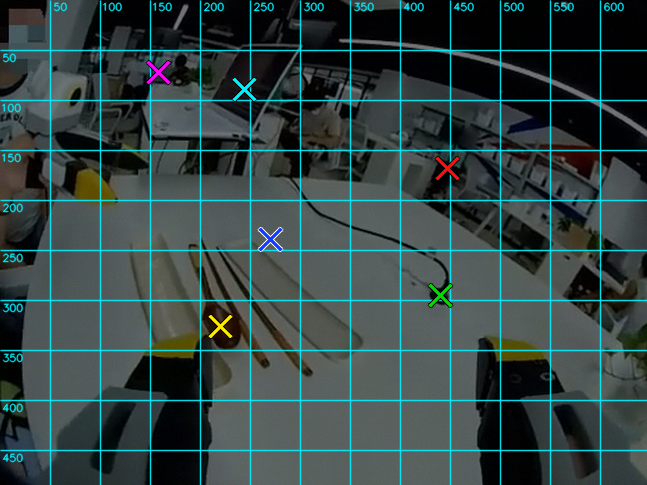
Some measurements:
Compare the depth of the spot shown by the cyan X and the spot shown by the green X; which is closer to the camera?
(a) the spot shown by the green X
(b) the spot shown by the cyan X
(a)
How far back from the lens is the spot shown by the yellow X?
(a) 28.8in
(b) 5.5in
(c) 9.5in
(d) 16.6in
(c)
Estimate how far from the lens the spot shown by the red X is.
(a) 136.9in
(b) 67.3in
(a)
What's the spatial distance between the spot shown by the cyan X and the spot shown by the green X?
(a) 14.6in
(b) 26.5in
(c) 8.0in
(b)
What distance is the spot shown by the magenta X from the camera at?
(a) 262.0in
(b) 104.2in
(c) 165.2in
(b)
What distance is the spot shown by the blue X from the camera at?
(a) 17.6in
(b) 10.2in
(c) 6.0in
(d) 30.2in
(a)
